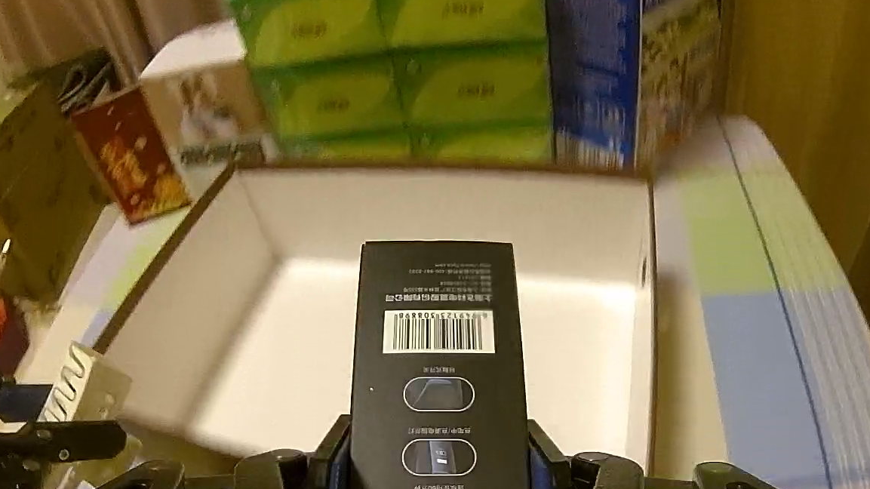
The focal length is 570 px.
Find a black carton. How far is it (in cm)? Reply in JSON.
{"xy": [440, 473], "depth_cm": 11.3}
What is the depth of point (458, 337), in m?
0.130
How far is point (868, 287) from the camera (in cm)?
78.2
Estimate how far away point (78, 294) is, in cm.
55.3
